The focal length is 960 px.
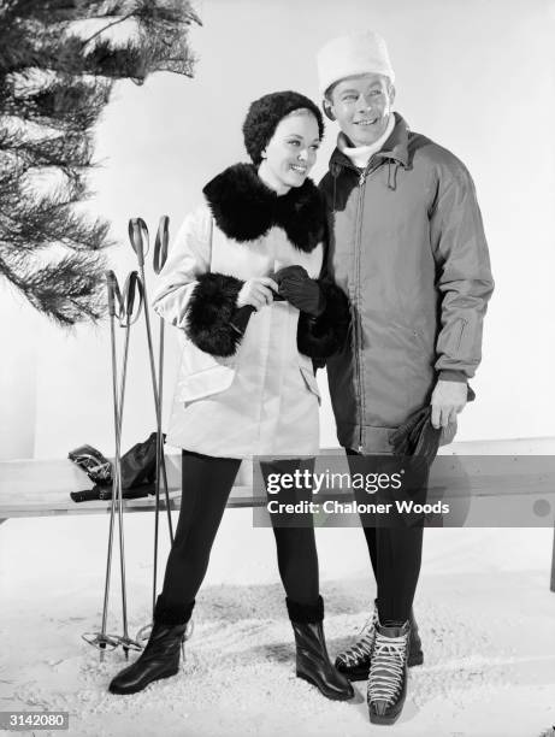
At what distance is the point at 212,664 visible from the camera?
267 cm

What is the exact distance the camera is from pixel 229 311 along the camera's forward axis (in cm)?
228

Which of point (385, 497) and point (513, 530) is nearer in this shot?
point (385, 497)

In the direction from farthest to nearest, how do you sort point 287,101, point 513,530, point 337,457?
point 513,530 → point 337,457 → point 287,101

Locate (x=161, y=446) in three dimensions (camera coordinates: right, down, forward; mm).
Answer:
(-316, 212, 2639)

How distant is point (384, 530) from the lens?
93.8 inches

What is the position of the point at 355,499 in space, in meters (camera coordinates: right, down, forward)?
(0.20, 0.34, 2.50)

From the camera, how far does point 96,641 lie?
2697 millimetres

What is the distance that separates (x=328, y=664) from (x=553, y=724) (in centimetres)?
57

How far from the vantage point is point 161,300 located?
234cm

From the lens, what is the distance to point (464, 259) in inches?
89.0

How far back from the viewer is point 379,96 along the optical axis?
2350 mm

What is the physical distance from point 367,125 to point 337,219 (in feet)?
0.79

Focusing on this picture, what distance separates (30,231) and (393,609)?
4.15ft

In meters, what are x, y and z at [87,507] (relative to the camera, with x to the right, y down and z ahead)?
(-0.54, 0.40, 2.76)

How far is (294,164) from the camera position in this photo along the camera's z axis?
230 centimetres

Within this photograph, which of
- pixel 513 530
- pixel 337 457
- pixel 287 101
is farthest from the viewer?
pixel 513 530

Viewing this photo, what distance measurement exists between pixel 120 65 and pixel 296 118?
0.47 metres

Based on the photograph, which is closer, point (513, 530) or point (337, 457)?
point (337, 457)

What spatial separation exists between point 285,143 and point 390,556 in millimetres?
1037

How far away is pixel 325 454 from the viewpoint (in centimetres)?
314

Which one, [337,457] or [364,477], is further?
[337,457]

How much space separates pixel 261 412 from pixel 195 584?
479 millimetres
